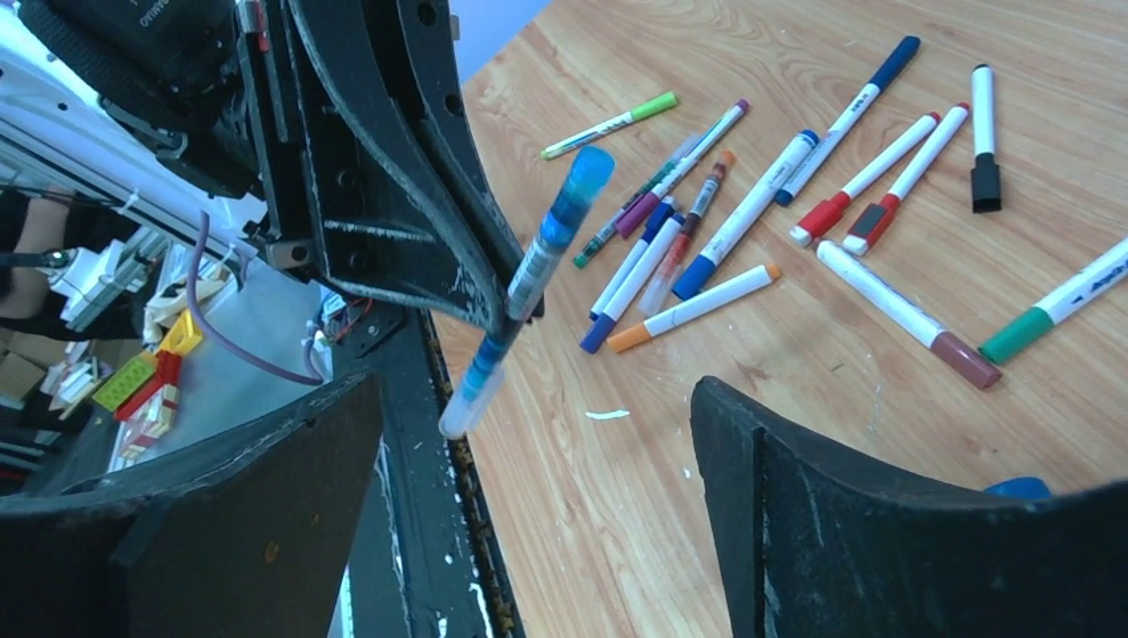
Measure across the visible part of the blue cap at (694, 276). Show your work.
Actual size ≈ 3.3 cm
Edge pixels: (679, 298), (708, 259)
Size in the image = √((708 − 679)² + (298 − 259)²) = 49 px
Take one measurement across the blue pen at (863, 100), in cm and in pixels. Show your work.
Actual size ≈ 14.3 cm
Edge pixels: (779, 203), (916, 37)
Size in the image = √((916 − 779)² + (203 − 37)²) = 215 px
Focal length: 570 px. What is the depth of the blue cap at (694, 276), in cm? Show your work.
Distance = focal length × actual size ÷ size in the image = 570 × 3.3 ÷ 49 = 38.4 cm
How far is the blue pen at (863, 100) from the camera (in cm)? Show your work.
Distance = focal length × actual size ÷ size in the image = 570 × 14.3 ÷ 215 = 37.9 cm
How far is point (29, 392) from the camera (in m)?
3.46
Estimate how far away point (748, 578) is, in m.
0.10
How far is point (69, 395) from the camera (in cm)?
298.7
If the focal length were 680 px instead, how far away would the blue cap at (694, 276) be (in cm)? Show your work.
Distance = focal length × actual size ÷ size in the image = 680 × 3.3 ÷ 49 = 45.8 cm
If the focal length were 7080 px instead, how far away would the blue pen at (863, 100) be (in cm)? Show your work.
Distance = focal length × actual size ÷ size in the image = 7080 × 14.3 ÷ 215 = 470.9 cm
